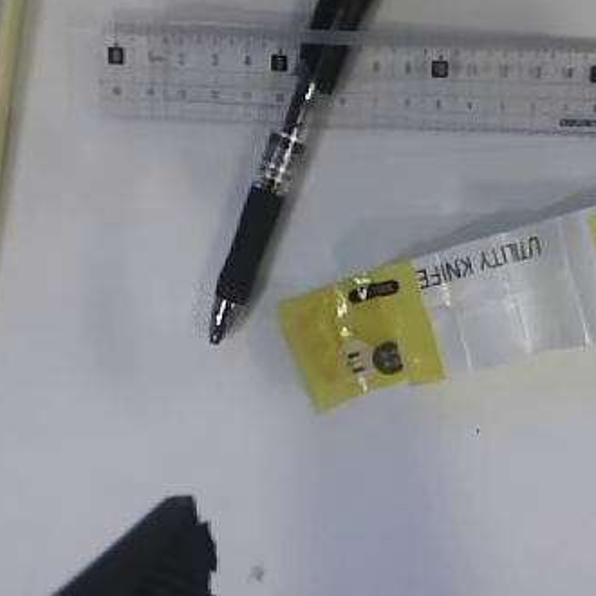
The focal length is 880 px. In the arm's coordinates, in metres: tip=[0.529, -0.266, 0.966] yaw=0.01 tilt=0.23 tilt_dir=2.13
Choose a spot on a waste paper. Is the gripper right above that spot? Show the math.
Waste paper: at (468, 302)
Going straight down, the gripper lands at: (468, 304)
Error right in the image: about 0.000 m
Error up in the image: about 0.000 m
Image right, in the arm's axes = (cos(yaw), sin(yaw)) = (cos(0.01), sin(0.01)) = (1.000, 0.010)
Image up, in the arm's axes = (-sin(yaw), cos(yaw)) = (-0.010, 1.000)
Move = error right * image right + error up * image up = 0.000 * (1.000, 0.010) + 0.000 * (-0.010, 1.000) = (0.000, 0.000) m
Target = tip + move = (0.529, -0.266) + (0.000, 0.000) = (0.529, -0.266) m
Distance to move = sqrt(0.000^2 + 0.000^2) = 0.000 m
Lined up (within 0.02 m)? 0.000 < 0.02, so yes
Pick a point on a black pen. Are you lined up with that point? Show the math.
Black pen: at (295, 134)
Going straight down, the gripper lands at: (468, 304)
Error right in the image: about -0.058 m
Error up in the image: about 0.050 m
Image right, in the arm's axes = (cos(yaw), sin(yaw)) = (cos(0.01), sin(0.01)) = (1.000, 0.010)
Image up, in the arm's axes = (-sin(yaw), cos(yaw)) = (-0.010, 1.000)
Move = error right * image right + error up * image up = -0.058 * (1.000, 0.010) + 0.050 * (-0.010, 1.000) = (-0.059, 0.049) m
Target = tip + move = (0.529, -0.266) + (-0.059, 0.049) = (0.470, -0.217) m
Distance to move = sqrt((-0.059)^2 + 0.049^2) = 0.077 m
Lined up (within 0.02 m)? 0.077 >= 0.02, so no
